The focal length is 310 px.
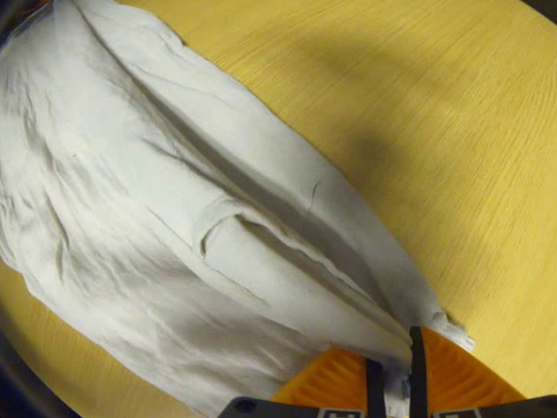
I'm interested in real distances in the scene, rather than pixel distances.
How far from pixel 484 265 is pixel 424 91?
14.5cm

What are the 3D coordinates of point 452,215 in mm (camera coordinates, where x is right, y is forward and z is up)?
(104, 160, -5)

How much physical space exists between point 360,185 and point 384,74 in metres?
0.101

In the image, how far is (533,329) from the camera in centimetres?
13.4

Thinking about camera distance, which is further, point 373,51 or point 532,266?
point 373,51

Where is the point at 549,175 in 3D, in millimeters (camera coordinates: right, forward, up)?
(200, 158, 29)

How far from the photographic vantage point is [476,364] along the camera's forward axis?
0.258ft

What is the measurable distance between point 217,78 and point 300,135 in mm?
77

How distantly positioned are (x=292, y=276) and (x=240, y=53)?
187 mm

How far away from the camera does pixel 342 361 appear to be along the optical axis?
0.105 metres

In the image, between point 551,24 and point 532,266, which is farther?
point 551,24

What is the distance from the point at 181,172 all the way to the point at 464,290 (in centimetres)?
18.0

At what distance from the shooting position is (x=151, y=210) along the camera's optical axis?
164mm

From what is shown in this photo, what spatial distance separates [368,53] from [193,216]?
7.11 inches

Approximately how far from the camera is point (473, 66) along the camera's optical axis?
0.186 metres

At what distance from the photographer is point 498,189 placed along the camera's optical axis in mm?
160

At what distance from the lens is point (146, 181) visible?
166 mm

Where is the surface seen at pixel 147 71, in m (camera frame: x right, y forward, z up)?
(-0.113, 0.197, 0.113)

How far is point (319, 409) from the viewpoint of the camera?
0.222 feet

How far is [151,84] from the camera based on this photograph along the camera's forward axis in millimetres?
193
